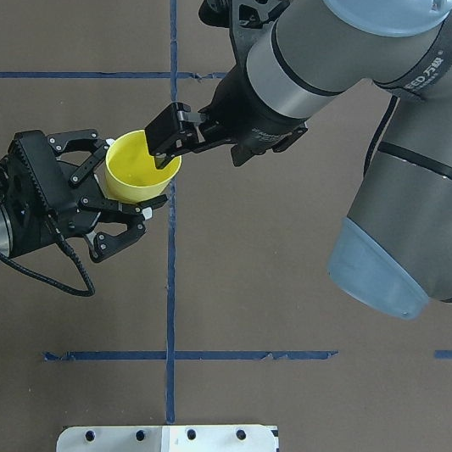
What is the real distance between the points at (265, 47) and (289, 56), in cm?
2.9
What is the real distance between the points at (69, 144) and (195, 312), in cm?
29.6
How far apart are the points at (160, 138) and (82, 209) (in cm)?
12.6
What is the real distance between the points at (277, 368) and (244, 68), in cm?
44.3
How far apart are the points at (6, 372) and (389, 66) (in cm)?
60.7
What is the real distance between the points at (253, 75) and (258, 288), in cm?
41.1
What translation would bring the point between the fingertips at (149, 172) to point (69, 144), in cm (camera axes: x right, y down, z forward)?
-8.2, -3.1, -3.7
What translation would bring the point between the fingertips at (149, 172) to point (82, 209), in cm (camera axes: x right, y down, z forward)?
-6.3, 3.4, -6.8
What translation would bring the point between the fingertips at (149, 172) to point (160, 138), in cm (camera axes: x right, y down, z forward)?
1.8, -3.6, -13.3
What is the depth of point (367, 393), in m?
0.741
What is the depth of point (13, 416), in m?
0.731
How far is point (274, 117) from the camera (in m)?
0.479
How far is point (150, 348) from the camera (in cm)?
76.1
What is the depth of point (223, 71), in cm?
89.9
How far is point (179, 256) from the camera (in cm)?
79.9
